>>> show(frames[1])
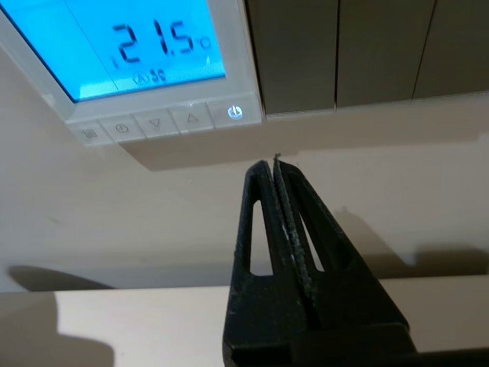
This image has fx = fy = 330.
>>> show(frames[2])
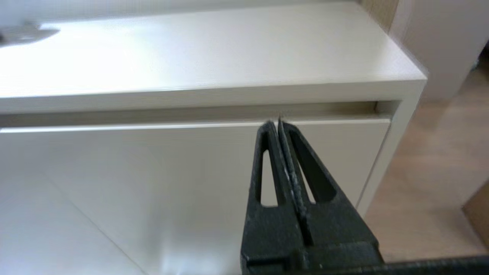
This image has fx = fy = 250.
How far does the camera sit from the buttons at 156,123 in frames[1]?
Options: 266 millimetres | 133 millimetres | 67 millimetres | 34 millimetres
133 millimetres

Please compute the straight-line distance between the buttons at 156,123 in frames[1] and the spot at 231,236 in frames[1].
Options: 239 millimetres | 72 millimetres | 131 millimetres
131 millimetres

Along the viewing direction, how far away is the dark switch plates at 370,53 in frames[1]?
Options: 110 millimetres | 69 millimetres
110 millimetres

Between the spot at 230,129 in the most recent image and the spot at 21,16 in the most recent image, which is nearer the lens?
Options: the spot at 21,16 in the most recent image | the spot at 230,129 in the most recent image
the spot at 230,129 in the most recent image

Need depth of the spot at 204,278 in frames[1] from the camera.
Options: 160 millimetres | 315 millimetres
315 millimetres

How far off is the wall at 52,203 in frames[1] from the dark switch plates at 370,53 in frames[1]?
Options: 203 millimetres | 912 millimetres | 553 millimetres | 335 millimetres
203 millimetres

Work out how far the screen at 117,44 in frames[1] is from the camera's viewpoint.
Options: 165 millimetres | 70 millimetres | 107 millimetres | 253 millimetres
107 millimetres

